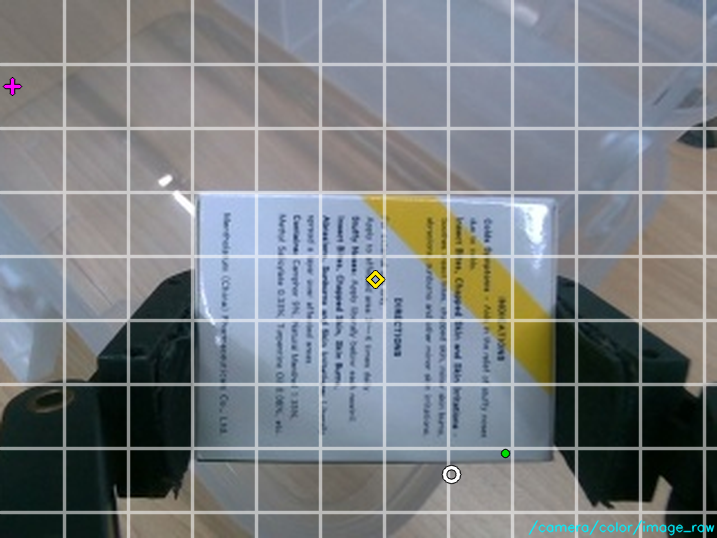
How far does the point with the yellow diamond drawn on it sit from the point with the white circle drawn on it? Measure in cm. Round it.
17
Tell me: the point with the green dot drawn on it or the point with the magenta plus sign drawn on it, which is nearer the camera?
point with the green dot drawn on it
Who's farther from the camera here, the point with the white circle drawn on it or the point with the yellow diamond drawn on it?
point with the white circle drawn on it
